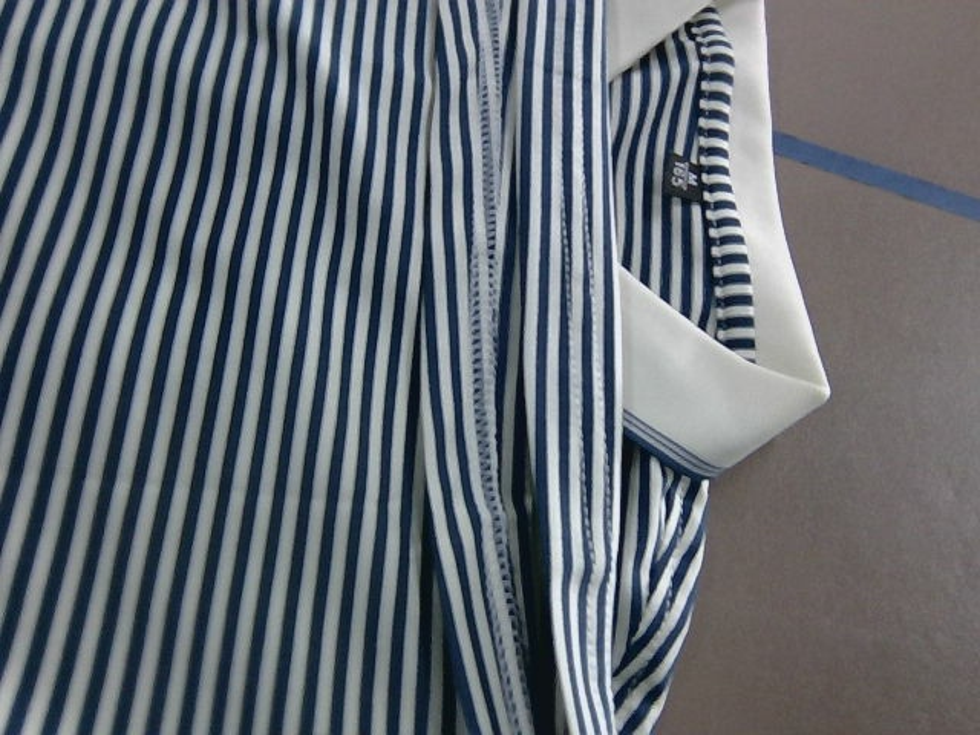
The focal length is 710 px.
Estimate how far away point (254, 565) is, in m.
0.164
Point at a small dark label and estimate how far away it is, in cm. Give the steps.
Pixel: (682, 176)
Opposite edges: (682, 158), (682, 196)
Span in pixels = 196 - 158 = 38 px
Actual span ≈ 1.2 cm
Depth = focal length * actual span / span in pixels = 710 * 1.2 / 38 = 22.4 cm
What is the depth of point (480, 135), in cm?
20.6
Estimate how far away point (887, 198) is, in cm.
25.7
